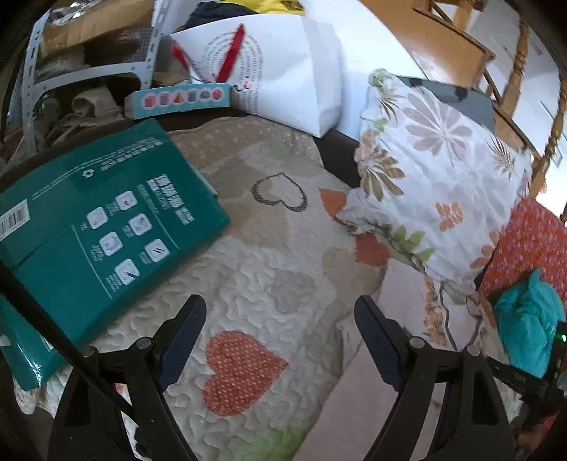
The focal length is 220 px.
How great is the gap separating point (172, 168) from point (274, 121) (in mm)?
357

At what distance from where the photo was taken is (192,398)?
154 millimetres

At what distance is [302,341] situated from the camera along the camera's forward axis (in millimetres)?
231

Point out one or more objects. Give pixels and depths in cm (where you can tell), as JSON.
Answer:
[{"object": "quilt", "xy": [268, 255], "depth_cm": 30.6}, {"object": "white bag", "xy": [283, 71], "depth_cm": 39.0}, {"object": "narrow teal box", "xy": [177, 100], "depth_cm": 32.8}, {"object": "green box", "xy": [106, 220], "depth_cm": 17.6}, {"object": "teal cloth", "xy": [527, 323]}, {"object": "floral pillow", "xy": [436, 177], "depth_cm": 36.5}]

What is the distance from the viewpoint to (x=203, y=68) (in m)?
0.357

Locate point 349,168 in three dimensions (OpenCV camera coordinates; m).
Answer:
(0.183, -0.185, 0.537)

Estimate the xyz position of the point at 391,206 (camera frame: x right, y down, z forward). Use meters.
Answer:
(0.233, -0.067, 0.414)

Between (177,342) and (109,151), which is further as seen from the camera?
(109,151)

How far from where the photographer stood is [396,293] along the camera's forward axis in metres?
0.341

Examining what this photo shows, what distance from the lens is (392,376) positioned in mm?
61

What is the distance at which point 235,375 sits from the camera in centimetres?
18.9

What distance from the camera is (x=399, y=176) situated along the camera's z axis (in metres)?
0.399

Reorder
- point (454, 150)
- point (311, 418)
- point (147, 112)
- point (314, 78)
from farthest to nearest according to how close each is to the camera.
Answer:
point (314, 78) → point (454, 150) → point (147, 112) → point (311, 418)

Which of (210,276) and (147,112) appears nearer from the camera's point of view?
(210,276)

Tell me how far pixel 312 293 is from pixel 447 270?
0.361 metres

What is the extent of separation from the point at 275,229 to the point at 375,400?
0.292m

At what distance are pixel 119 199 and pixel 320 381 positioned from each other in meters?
0.308

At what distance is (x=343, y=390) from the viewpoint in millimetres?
207
